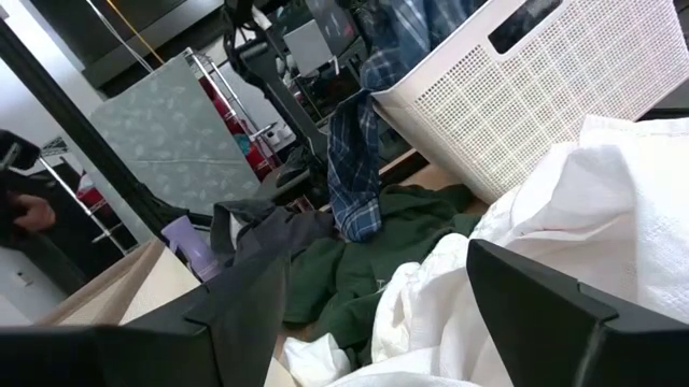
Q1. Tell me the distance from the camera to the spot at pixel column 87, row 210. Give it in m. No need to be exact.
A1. 2.5

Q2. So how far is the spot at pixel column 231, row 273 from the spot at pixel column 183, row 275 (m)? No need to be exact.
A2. 0.2

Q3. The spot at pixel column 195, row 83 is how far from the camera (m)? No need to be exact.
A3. 2.5

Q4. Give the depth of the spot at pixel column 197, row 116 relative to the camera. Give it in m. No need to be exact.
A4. 2.6

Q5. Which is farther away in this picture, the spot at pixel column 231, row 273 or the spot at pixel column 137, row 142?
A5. spot at pixel column 137, row 142

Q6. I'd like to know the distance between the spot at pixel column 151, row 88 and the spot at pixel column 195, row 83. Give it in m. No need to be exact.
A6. 0.3

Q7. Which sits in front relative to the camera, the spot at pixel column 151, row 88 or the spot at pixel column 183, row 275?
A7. spot at pixel column 183, row 275

